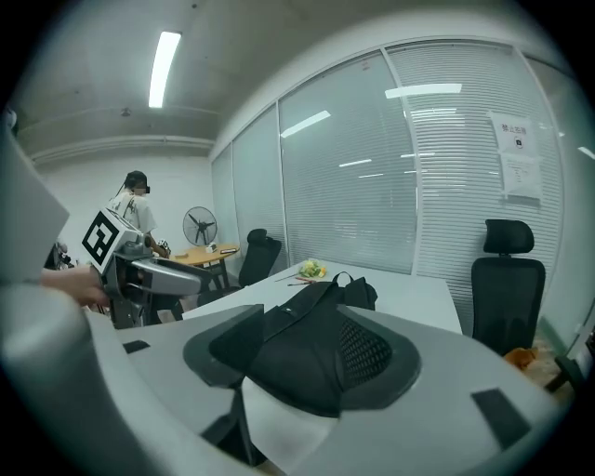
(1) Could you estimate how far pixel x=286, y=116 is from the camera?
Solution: approximately 42.9 inches
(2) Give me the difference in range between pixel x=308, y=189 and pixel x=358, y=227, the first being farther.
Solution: approximately 8.0 inches
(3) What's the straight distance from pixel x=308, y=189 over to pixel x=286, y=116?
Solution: approximately 30.6 inches
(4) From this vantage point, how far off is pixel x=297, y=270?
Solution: approximately 38.0 inches
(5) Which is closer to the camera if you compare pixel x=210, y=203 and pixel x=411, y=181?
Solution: pixel x=411, y=181
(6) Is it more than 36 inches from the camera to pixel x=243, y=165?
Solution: yes
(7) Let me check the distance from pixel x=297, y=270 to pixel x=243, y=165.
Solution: approximately 61.7 inches
